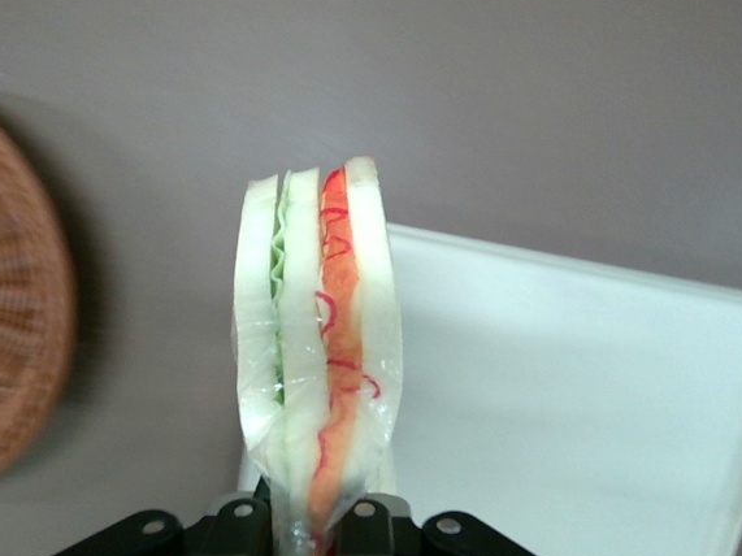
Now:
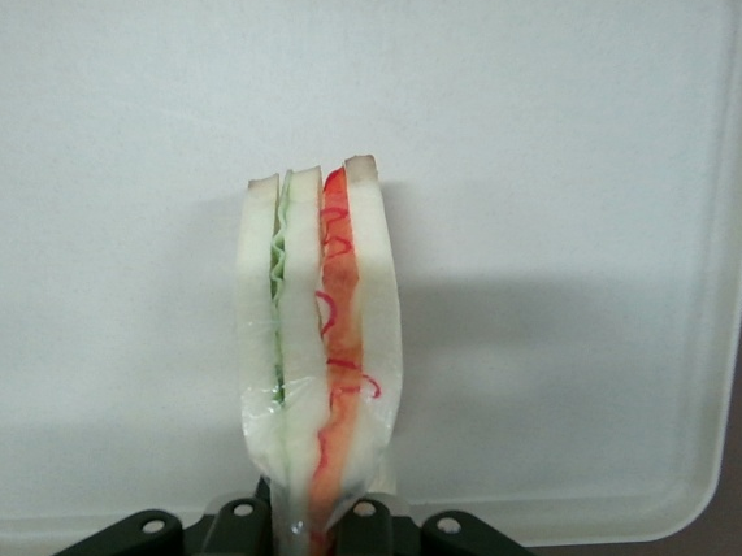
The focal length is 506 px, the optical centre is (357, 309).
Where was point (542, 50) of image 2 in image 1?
[678, 337]
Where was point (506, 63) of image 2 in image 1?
[657, 340]
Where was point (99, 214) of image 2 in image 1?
[404, 371]
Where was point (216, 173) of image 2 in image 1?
[479, 363]
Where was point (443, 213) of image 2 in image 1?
[601, 413]
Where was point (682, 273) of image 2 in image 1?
[729, 475]
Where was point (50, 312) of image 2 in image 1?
hidden
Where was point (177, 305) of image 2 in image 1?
[432, 431]
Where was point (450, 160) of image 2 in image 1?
[612, 385]
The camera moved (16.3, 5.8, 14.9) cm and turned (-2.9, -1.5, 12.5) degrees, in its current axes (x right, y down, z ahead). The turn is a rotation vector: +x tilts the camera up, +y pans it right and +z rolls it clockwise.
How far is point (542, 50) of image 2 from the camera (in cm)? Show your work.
Same point in image 1: (678, 337)
Lens distortion: small
Corrected for the turn = (678, 337) rotated by (2.9, 1.5, -12.5) degrees = (693, 239)
Disparity in y = 239 − 50 = 189 px
Pixels from centre = 239 − 309 = -70 px
Depth = (focal length × move down − pixels from centre × move ahead) ÷ disparity = (506 × 5.8 − (-70) × 14.9) ÷ 189 = (2934.8 − (-1043)) ÷ 189 = 3977.8 ÷ 189 = 21.0 cm
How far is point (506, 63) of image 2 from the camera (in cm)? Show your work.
Same point in image 1: (657, 340)
Lens distortion: small
Corrected for the turn = (657, 340) rotated by (2.9, 1.5, -12.5) degrees = (672, 247)
Disparity in y = 247 − 63 = 184 px
Pixels from centre = 247 − 309 = -62 px
Depth = (focal length × move down − pixels from centre × move ahead) ÷ disparity = (506 × 5.8 − (-62) × 14.9) ÷ 184 = (2934.8 − (-923.8)) ÷ 184 = 3858.6 ÷ 184 = 21.0 cm
